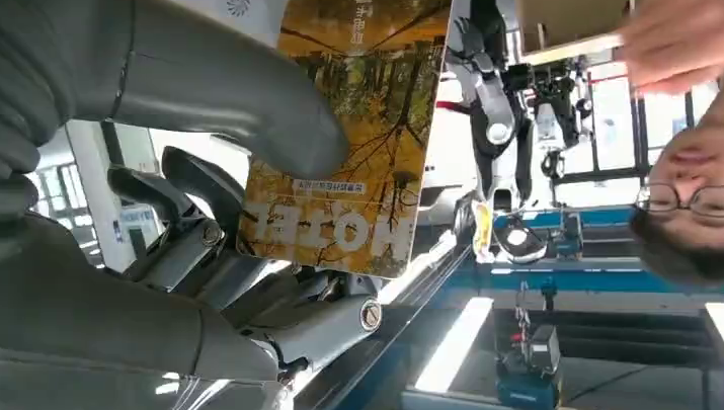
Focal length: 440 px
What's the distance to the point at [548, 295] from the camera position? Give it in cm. about 407.4 cm
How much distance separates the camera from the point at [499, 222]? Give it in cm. about 210.2 cm
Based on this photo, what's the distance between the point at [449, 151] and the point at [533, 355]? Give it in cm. about 463.9 cm
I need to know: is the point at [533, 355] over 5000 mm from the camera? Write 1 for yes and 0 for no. 0
